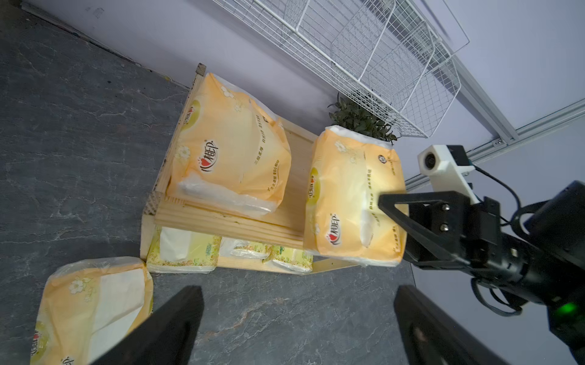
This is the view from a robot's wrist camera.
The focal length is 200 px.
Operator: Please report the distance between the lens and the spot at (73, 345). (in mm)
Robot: 237 mm
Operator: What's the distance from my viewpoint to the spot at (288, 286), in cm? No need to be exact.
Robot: 44 cm
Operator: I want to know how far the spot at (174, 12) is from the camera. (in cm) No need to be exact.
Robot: 40 cm
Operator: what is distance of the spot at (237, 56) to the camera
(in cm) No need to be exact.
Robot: 47 cm
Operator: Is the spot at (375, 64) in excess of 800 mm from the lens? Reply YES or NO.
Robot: NO
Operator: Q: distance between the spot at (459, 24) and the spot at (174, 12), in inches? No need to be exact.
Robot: 21 in
